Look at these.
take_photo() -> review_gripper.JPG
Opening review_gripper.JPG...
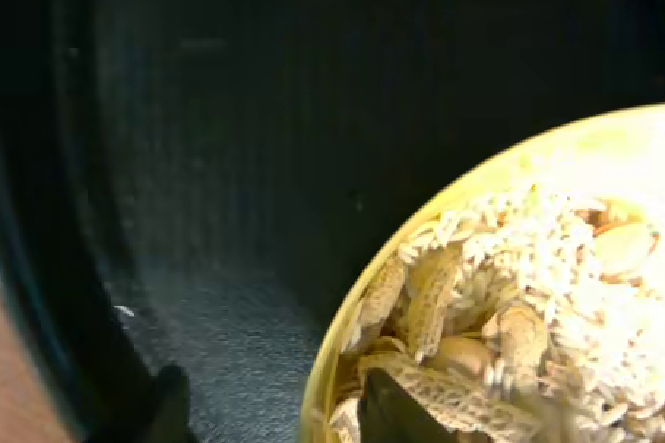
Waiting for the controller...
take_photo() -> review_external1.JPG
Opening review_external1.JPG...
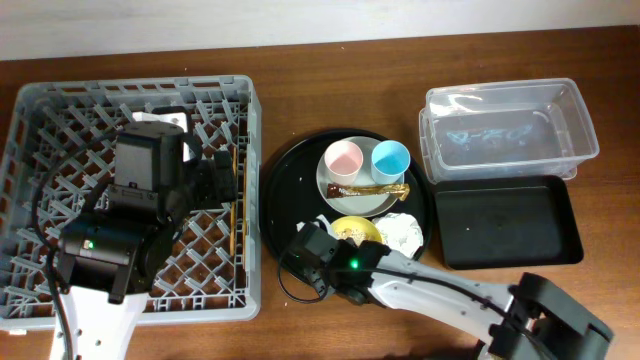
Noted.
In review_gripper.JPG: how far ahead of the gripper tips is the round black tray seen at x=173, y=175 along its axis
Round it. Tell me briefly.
About 0.05 m, forward only.
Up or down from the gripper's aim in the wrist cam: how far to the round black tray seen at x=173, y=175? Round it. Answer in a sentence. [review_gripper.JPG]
Nudge it 0.03 m up.
